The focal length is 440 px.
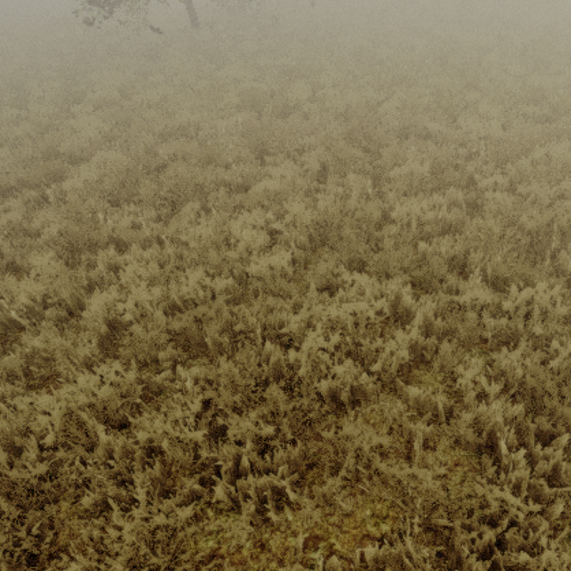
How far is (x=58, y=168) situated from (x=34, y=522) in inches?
260

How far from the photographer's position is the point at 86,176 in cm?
764

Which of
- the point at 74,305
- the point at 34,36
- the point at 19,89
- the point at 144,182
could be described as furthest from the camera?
the point at 34,36

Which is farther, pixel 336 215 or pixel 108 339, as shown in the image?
pixel 336 215

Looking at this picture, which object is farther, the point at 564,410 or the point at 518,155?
the point at 518,155

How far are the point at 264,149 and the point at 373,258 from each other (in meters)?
4.44

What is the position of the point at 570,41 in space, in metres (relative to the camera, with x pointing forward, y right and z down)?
(13.33, 9.19, -7.85)

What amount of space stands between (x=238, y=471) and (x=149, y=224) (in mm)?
4462

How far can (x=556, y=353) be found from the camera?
3.77 m

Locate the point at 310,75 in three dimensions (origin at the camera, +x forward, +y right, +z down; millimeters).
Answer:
(12058, 744, -5704)

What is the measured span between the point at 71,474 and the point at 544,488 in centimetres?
368

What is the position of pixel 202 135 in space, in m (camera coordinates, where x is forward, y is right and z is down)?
(9.86, -1.74, -3.24)

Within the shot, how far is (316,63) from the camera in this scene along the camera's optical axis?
1342cm

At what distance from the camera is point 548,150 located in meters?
6.61

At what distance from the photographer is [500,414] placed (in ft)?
10.6

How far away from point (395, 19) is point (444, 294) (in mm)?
18872

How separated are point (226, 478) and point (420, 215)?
4325 millimetres

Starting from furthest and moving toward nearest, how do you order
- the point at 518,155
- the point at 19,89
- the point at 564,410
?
the point at 19,89 → the point at 518,155 → the point at 564,410

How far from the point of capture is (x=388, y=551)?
2830mm

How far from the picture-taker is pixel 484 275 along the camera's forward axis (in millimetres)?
5043

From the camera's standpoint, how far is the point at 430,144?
7.91m

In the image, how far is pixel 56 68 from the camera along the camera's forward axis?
53.7 feet
